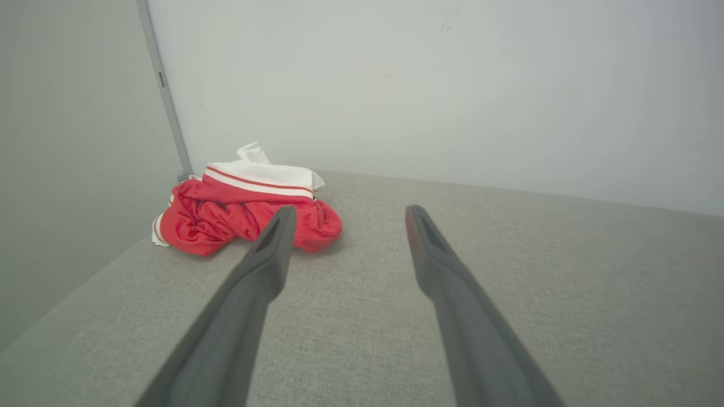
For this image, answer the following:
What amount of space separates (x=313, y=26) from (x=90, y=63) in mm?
488

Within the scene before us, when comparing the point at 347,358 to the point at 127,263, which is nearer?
the point at 347,358

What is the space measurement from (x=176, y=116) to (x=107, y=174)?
9.94 inches

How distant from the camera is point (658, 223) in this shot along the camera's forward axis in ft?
1.208

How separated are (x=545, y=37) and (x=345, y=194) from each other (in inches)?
19.58

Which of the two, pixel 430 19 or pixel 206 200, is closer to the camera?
pixel 206 200

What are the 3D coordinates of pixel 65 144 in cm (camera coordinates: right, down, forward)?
(-60.7, -10.0, 54.5)

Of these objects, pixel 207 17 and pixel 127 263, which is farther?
pixel 207 17

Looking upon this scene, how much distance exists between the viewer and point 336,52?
626 millimetres

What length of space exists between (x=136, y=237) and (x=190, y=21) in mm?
578

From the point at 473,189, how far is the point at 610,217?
0.627 feet

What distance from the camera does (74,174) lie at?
0.570 metres

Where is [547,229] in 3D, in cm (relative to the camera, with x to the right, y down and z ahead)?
(24.4, 4.7, 35.2)

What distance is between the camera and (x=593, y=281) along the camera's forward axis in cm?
27.0

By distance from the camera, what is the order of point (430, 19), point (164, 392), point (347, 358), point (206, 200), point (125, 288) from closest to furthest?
point (164, 392) → point (347, 358) → point (125, 288) → point (206, 200) → point (430, 19)

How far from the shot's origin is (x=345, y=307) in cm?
25.0

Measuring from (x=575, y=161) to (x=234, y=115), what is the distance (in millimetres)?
858

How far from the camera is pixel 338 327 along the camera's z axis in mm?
233

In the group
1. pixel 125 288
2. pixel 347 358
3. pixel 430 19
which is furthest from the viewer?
pixel 430 19

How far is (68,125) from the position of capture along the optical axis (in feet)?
1.789

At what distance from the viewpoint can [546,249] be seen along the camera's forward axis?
31.5 cm

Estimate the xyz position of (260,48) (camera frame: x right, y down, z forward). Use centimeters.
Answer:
(-23.7, -34.9, 66.1)

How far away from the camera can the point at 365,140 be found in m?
0.705
